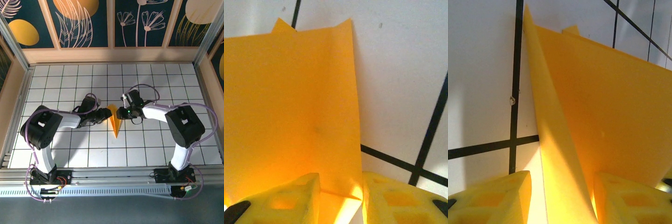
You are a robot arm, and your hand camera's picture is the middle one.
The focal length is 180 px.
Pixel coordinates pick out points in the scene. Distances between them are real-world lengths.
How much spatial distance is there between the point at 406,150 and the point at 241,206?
0.08m

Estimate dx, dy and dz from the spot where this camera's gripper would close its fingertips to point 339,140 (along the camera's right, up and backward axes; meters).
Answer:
(0.001, 0.019, -0.018)

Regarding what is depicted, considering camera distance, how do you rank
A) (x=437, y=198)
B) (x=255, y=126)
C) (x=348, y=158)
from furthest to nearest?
1. (x=348, y=158)
2. (x=255, y=126)
3. (x=437, y=198)

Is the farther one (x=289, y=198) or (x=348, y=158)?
(x=348, y=158)

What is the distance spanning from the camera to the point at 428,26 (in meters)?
0.09

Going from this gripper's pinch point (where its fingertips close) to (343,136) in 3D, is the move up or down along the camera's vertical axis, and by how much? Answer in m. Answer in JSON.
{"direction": "up", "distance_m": 0.021}

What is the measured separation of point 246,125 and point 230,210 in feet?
0.12

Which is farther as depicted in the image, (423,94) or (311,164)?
(311,164)

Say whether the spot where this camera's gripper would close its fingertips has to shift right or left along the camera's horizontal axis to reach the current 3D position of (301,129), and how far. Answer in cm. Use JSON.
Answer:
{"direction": "left", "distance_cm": 2.2}

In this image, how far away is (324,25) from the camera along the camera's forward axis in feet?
0.38

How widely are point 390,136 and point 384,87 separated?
26mm

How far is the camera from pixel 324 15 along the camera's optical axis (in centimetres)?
11.5

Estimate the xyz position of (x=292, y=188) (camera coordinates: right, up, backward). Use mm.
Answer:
(-17, -30, -72)

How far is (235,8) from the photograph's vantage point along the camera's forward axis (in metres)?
0.15

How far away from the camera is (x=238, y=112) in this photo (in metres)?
0.08

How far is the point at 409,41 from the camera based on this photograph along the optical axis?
9.3 centimetres

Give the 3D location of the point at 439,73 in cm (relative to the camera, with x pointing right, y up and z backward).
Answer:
(4.9, 1.8, -8.8)

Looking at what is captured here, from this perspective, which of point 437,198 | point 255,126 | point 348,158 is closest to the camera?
point 437,198

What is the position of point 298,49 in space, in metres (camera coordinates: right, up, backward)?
(-0.020, 0.033, -0.098)

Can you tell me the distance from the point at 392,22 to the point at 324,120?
0.216ft

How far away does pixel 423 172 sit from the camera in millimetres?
92

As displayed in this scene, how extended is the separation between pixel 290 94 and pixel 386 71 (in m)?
0.05

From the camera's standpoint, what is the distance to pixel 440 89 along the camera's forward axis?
88 millimetres

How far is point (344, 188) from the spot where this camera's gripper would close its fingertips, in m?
0.02

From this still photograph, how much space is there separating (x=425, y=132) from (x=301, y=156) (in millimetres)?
70

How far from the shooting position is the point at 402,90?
95mm

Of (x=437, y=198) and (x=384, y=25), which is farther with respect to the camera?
(x=384, y=25)
